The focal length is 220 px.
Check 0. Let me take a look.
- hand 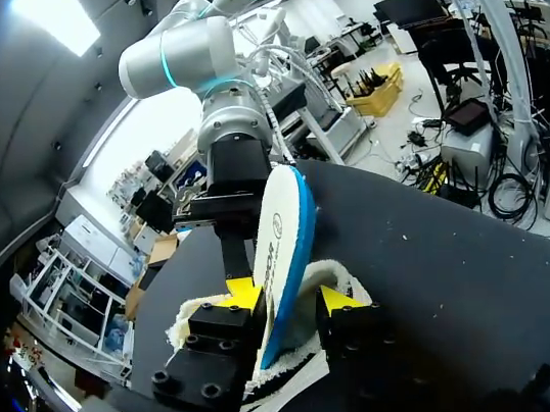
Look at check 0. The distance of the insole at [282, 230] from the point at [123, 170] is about 5126 millimetres.
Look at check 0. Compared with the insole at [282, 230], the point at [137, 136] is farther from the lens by 3663 millimetres.
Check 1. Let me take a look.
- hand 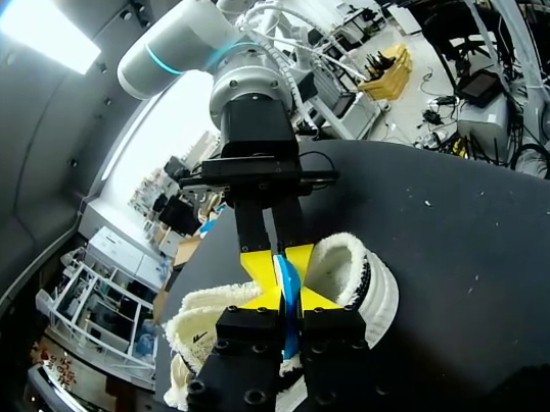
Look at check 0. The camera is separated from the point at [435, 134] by 1168 millimetres.
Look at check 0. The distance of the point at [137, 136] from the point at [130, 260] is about 2558 millimetres.
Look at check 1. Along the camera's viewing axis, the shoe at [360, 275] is 105 millimetres out.
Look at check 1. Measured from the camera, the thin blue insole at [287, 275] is 108 millimetres away.
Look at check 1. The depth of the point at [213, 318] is 129 millimetres.
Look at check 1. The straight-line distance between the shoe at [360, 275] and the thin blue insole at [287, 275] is 39 millimetres.
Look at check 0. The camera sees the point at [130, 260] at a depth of 3527 millimetres.
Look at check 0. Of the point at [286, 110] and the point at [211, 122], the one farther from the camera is the point at [286, 110].
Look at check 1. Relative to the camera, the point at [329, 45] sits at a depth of 1720 millimetres.
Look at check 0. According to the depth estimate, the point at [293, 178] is 85 millimetres from the camera.
